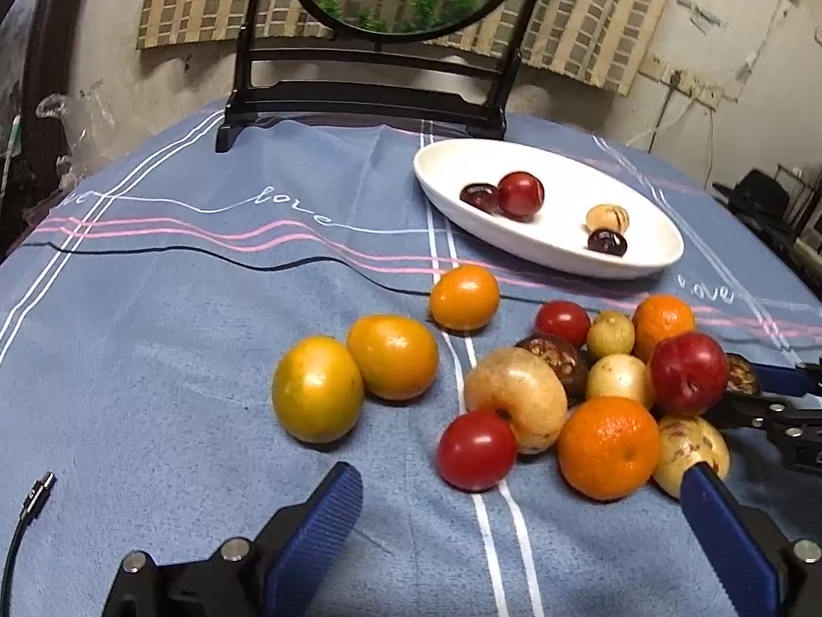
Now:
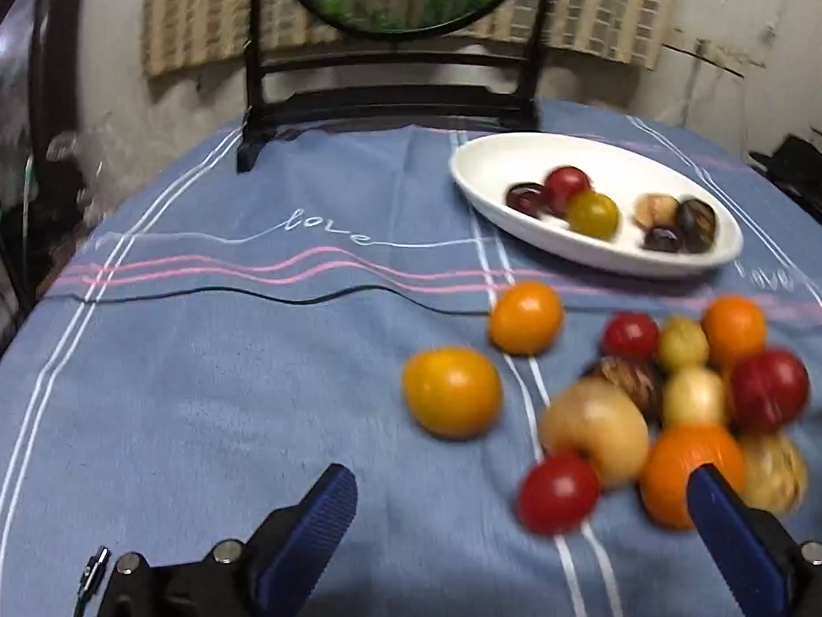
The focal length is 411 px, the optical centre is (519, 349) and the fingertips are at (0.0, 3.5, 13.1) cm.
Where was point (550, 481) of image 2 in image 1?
[468, 433]
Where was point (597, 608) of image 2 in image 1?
[509, 561]
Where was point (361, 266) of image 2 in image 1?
[320, 240]
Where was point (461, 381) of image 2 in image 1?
[399, 344]
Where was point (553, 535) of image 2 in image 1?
[469, 486]
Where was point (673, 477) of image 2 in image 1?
[589, 444]
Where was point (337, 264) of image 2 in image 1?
[297, 236]
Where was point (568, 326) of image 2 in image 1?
[505, 310]
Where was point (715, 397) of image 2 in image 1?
[637, 379]
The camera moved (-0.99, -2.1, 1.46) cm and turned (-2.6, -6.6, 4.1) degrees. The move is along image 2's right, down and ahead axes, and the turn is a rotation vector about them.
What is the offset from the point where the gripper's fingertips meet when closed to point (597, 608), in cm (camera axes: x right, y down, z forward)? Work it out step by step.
Match in image 1: (509, 561)
Lens distortion: too large to triangulate
Depth by eye ~ 12.4 cm
Right of the camera ~ 2.8 cm
Down from the camera ~ 9.3 cm
From the fingertips = (right, down, depth) - fingertips = (2.8, 9.3, 12.4) - (0.0, 3.5, 13.1) = (2.8, 5.8, -0.7) cm
Would closing now pinch that exact spot? no
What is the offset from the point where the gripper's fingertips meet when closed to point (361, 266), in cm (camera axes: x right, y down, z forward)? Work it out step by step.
Match in image 1: (320, 240)
Lens distortion: too large to triangulate
Depth by eye ~ 21.8 cm
Right of the camera ~ -9.0 cm
Down from the camera ~ -4.7 cm
From the fingertips = (right, down, depth) - fingertips = (-9.0, -4.7, 21.8) - (0.0, 3.5, 13.1) = (-9.0, -8.2, 8.7) cm
Would closing now pinch that exact spot? no
